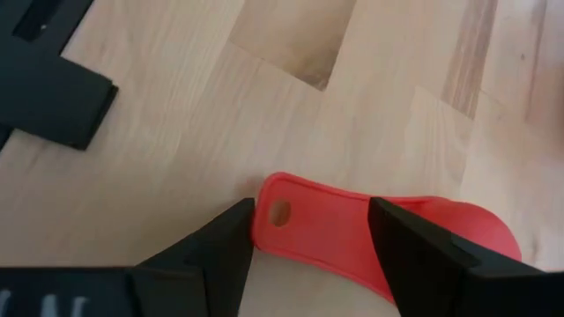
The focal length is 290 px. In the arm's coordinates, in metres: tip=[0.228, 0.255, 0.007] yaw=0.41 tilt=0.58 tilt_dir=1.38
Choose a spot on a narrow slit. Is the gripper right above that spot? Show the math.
Narrow slit: pixel (33, 23)
Spot straight below the gripper: (306, 208)
Offset right in the picture ≈ -0.090 m
Offset up in the picture ≈ 0.056 m
Picture right, in the arm's axes = (cos(yaw), sin(yaw)) = (cos(0.41), sin(0.41)) = (0.917, 0.399)
Picture up, in the arm's axes = (-sin(yaw), cos(yaw)) = (-0.399, 0.917)
Move = offset right * picture right + offset up * picture up = -0.090 * (0.917, 0.399) + 0.056 * (-0.399, 0.917) = (-0.105, 0.015) m
Goal = tip + move = (0.228, 0.255) + (-0.105, 0.015) = (0.123, 0.270) m
Distance to move = sqrt((-0.105)^2 + 0.015^2) = 0.106 m
Lined up (within 0.02 m)? 0.106 >= 0.02, so no
